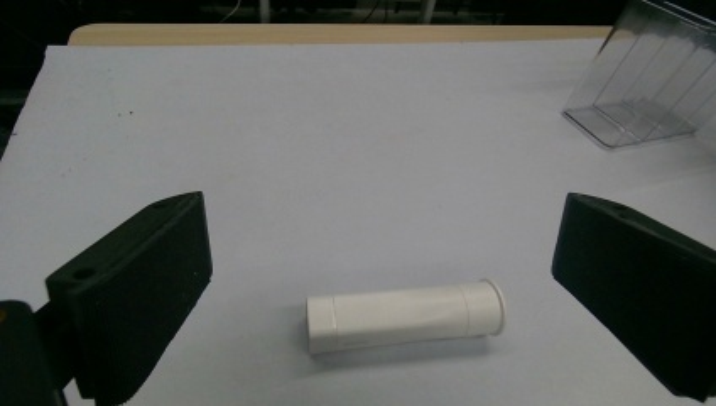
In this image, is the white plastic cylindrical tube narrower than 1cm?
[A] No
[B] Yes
[A] No
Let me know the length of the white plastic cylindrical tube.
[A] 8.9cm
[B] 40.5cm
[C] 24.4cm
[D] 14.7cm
[A] 8.9cm
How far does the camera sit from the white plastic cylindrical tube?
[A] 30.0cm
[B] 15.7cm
[B] 15.7cm
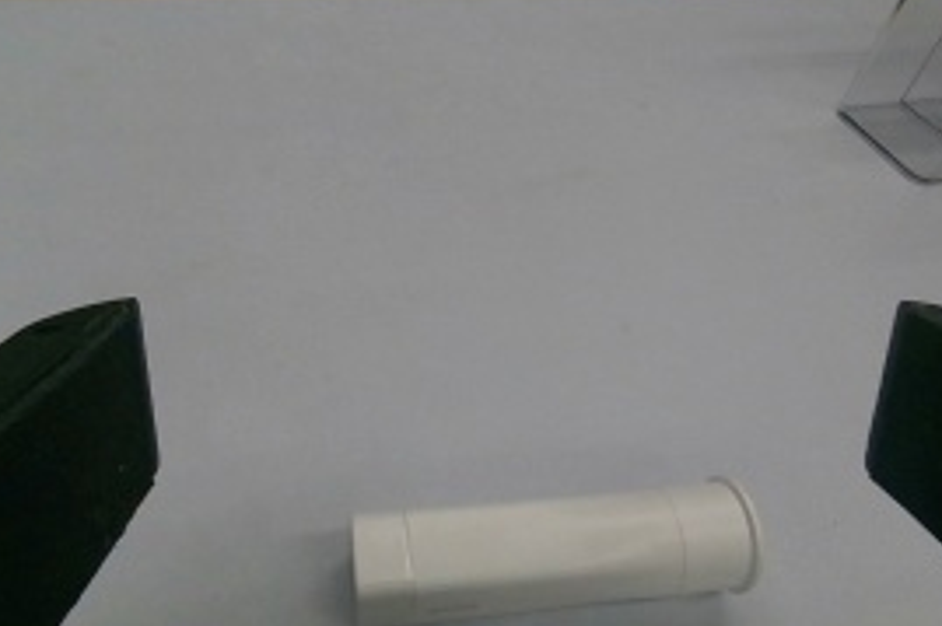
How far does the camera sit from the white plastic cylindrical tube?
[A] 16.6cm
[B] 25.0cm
[A] 16.6cm
